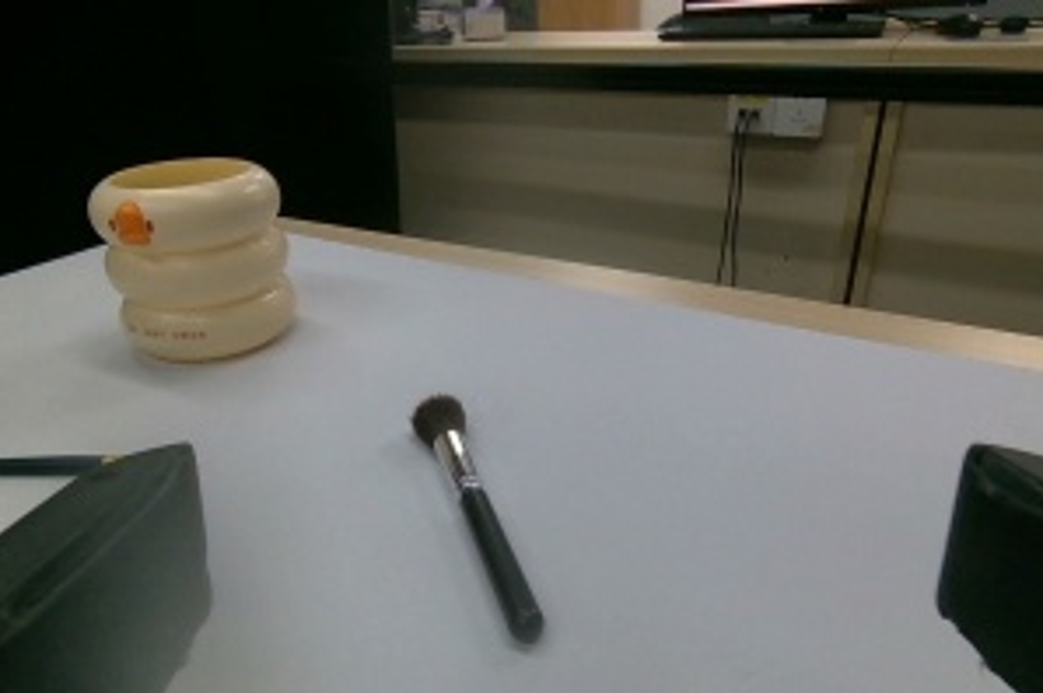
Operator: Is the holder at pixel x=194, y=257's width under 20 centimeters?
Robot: yes
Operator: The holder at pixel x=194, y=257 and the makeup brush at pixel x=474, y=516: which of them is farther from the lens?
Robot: The holder.
